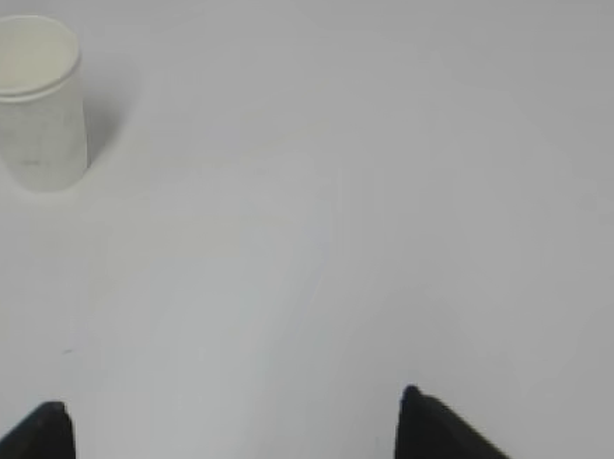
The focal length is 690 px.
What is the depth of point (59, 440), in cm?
10.6
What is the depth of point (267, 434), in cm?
36.7
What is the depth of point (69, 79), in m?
0.399
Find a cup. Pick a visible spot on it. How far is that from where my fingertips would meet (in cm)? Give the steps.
Where the fingertips would meet: at (236, 443), depth ≈ 12.1 cm
Cup: at (24, 101), depth ≈ 39.0 cm
Forward = object depth - fingertip depth = 39.0 - 12.1 = 26.9 cm
Right of the fingertips ≈ -12.2 cm
Down from the fingertips ≈ -13.7 cm
Straight-line distance = √(forward² + right² + down²) = √(26.9² + (-12.2)² + (-13.7)²) = 32.6 cm
